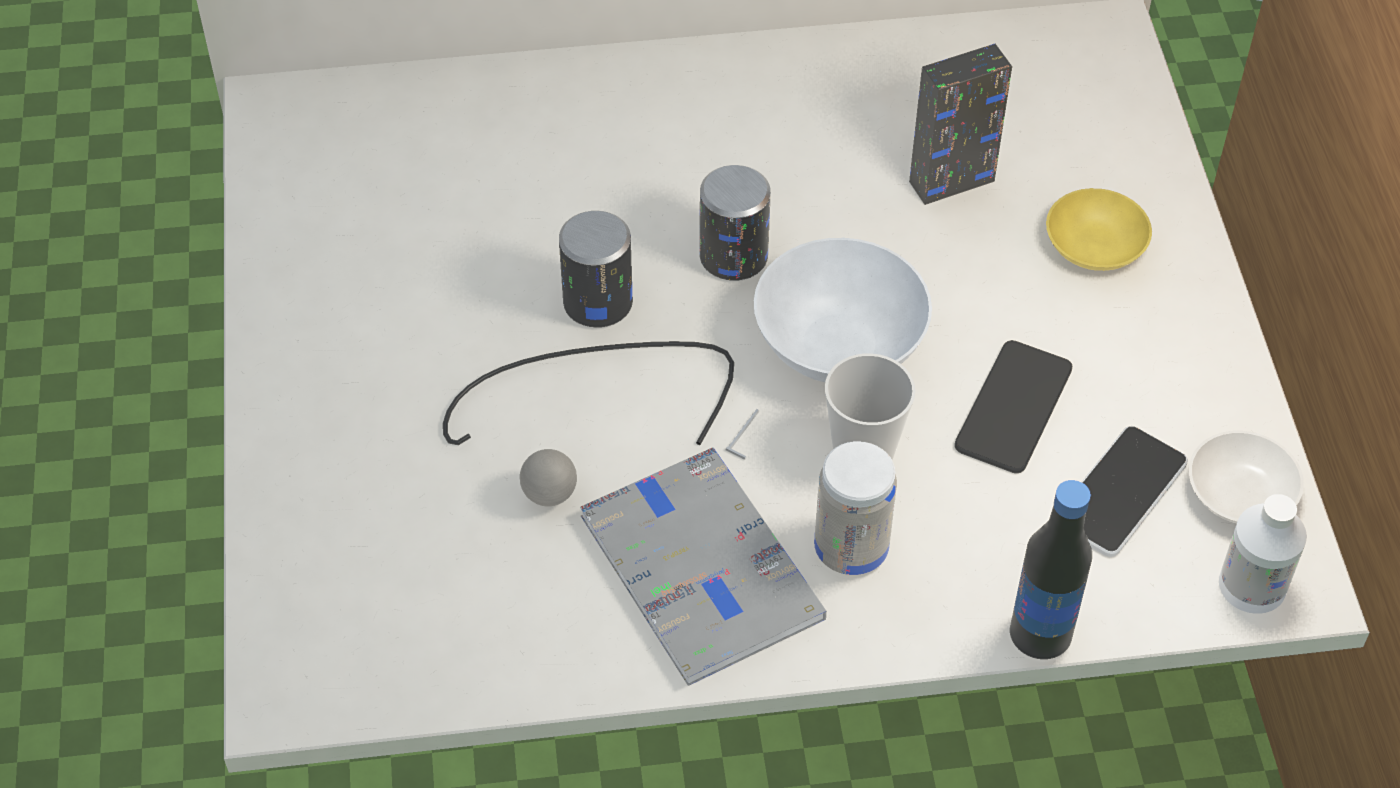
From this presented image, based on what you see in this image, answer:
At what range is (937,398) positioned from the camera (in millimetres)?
2351

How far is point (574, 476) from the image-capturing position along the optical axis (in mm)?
2244

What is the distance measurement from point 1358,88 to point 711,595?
93.7 cm

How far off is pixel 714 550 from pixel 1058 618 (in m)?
0.340

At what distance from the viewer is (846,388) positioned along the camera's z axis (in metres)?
2.278

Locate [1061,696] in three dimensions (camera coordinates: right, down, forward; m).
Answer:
(0.487, 0.407, 3.074)

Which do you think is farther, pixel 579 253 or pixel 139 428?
pixel 139 428

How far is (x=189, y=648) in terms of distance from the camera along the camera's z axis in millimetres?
3116

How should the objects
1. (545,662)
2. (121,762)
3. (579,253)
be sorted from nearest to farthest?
(545,662)
(579,253)
(121,762)

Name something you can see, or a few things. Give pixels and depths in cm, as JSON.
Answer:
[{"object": "bowl", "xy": [1098, 229], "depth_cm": 248.7}, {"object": "phone", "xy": [1013, 406], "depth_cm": 233.4}]

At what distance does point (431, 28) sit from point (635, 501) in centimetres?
68.1

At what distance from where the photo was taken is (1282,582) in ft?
7.072

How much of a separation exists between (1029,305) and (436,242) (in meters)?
0.642

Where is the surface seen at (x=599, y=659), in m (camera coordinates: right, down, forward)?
(-0.095, 0.251, 2.161)

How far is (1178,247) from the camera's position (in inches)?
97.52

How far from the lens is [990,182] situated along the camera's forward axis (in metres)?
2.532

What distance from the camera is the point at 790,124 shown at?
258.8cm

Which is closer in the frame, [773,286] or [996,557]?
[996,557]
